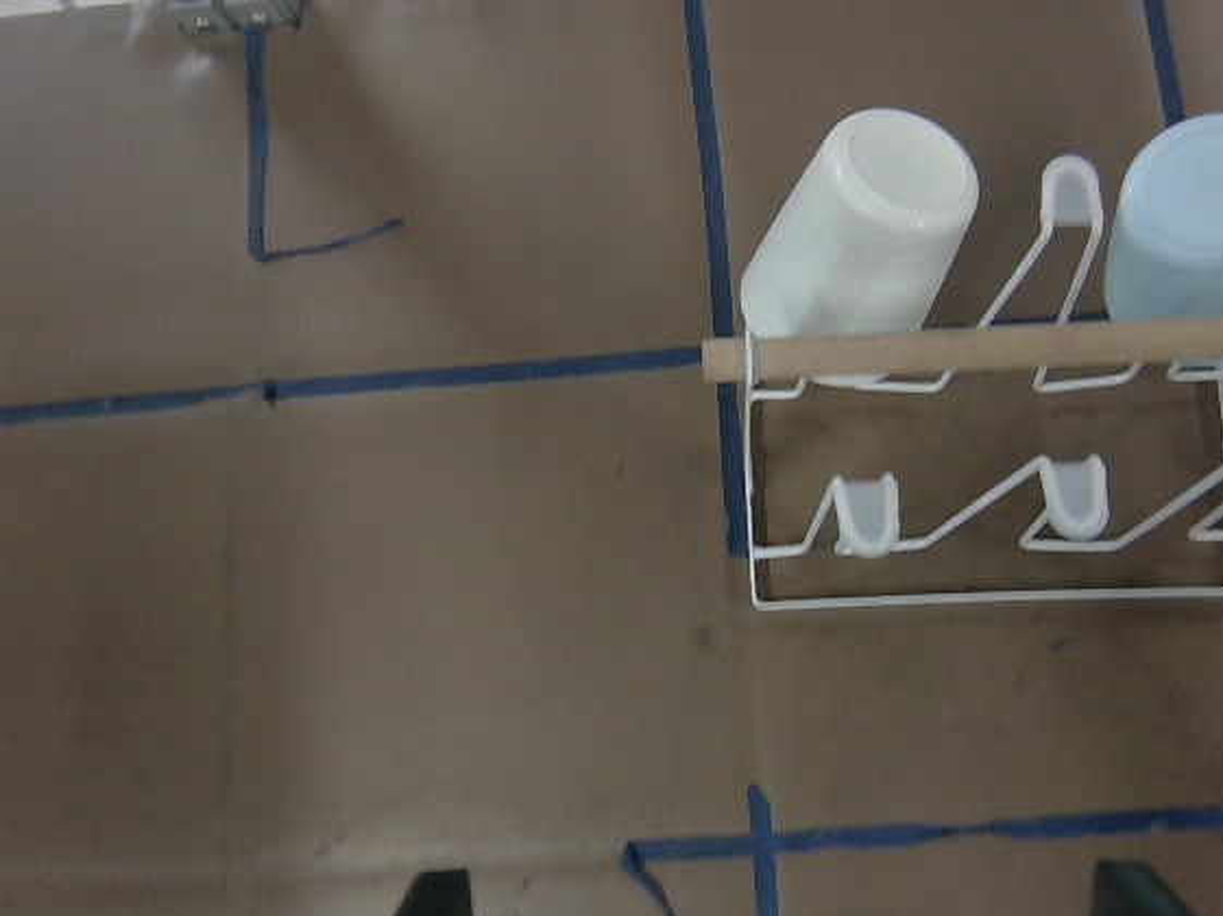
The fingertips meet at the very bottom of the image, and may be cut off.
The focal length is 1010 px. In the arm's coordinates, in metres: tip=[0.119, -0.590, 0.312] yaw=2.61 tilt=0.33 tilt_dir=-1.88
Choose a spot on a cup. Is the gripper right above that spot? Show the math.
Cup: pixel (1208, 240)
Where the gripper would land: (784, 806)
Offset right in the picture: about 0.151 m
Offset up in the picture: about 0.192 m
Picture right, in the arm's axes = (cos(yaw), sin(yaw)) = (cos(2.61), sin(2.61)) = (-0.862, 0.507)
Picture up, in the arm's axes = (-sin(yaw), cos(yaw)) = (-0.507, -0.862)
Move = offset right * picture right + offset up * picture up = 0.151 * (-0.862, 0.507) + 0.192 * (-0.507, -0.862) = (-0.228, -0.089) m
New position = tip + move = (0.119, -0.590) + (-0.228, -0.089) = (-0.109, -0.679) m
Distance to move = sqrt((-0.228)^2 + (-0.089)^2) = 0.245 m
Lined up (within 0.02 m)? 0.245 >= 0.02, so no
